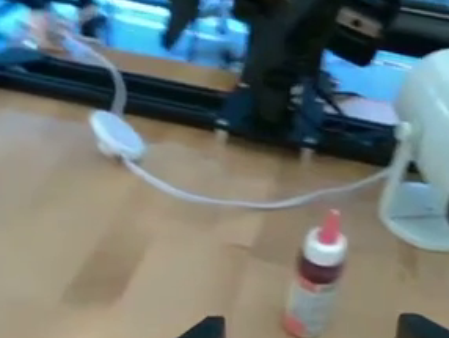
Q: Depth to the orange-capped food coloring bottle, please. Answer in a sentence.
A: Relative to the camera, the orange-capped food coloring bottle sits at a depth of 364 millimeters.
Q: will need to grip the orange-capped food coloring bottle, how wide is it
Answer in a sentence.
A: The span of the orange-capped food coloring bottle from edge to edge is 31 millimeters.
